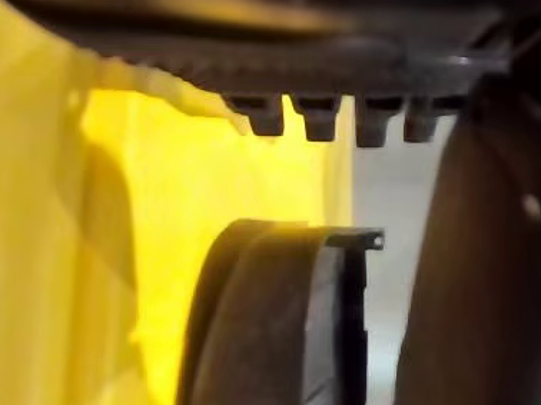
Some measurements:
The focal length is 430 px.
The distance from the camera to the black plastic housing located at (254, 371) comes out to sixteen centimetres.
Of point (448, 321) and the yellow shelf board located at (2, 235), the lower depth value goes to point (448, 321).
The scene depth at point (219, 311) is seventeen centimetres.
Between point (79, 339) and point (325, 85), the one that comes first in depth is point (325, 85).
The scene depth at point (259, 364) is sixteen centimetres.
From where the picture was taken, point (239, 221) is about twenty-one centimetres away.
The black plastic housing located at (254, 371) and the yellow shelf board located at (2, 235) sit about nine centimetres from each other.
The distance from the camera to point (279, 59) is six centimetres.
